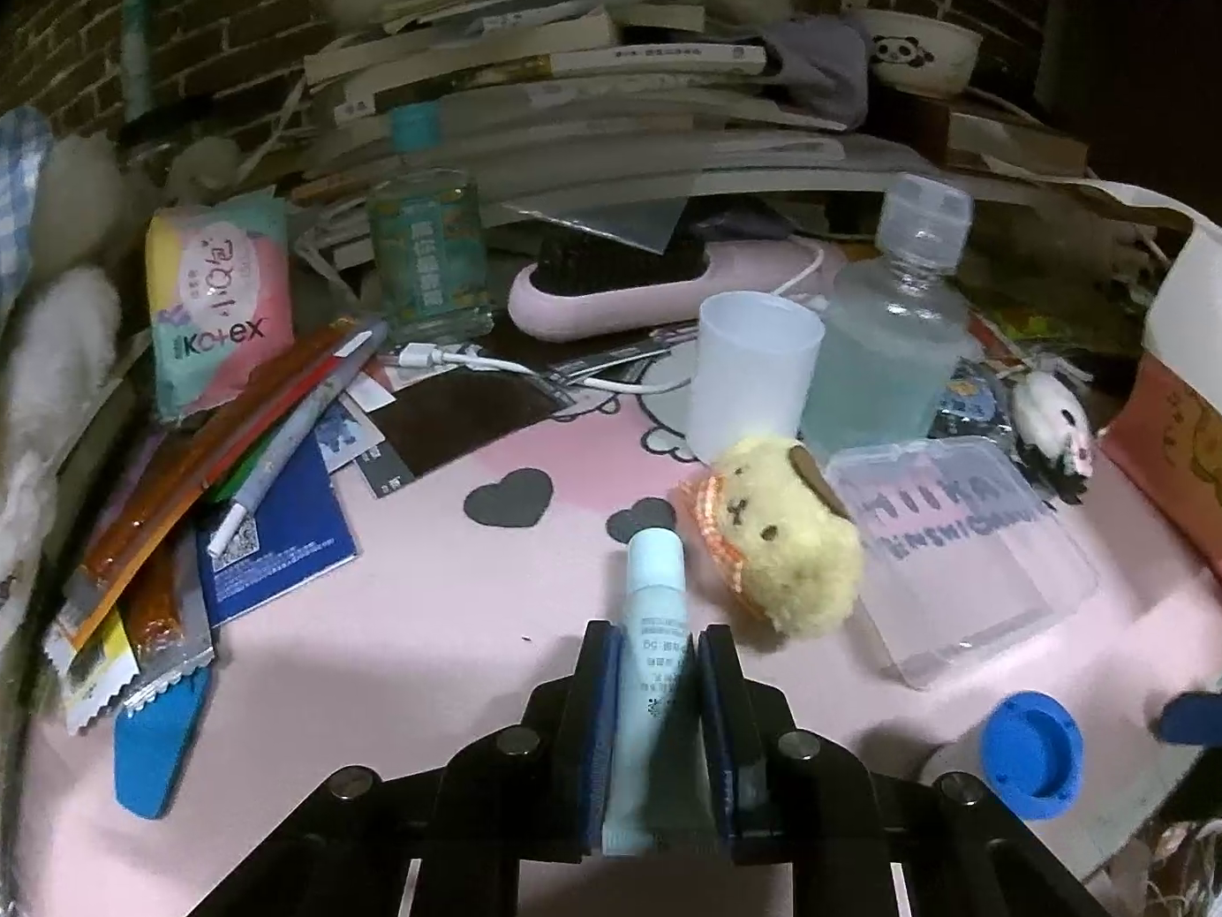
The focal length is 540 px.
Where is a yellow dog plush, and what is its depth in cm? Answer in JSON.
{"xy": [773, 526], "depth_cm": 13.2}
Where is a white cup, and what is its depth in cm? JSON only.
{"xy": [759, 344], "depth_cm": 14.9}
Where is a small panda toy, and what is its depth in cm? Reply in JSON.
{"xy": [1048, 420], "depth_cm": 17.9}
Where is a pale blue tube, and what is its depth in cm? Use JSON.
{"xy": [656, 810], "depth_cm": 9.2}
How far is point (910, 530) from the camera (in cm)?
16.7
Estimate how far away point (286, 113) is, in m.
0.234
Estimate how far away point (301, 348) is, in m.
0.192
